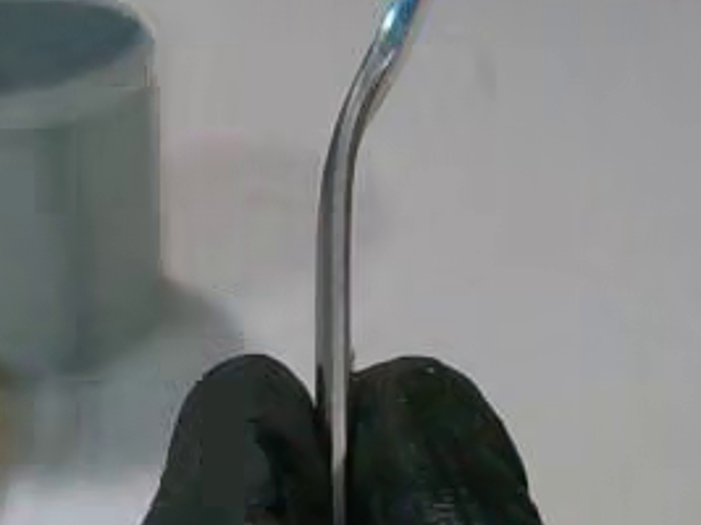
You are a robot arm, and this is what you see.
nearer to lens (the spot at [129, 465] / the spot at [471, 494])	spot at [471, 494]
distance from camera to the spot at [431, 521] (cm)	6.9
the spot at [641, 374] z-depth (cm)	29.7
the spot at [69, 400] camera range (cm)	27.1
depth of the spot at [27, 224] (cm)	25.5
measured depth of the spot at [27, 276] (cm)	26.4
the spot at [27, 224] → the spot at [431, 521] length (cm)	20.6
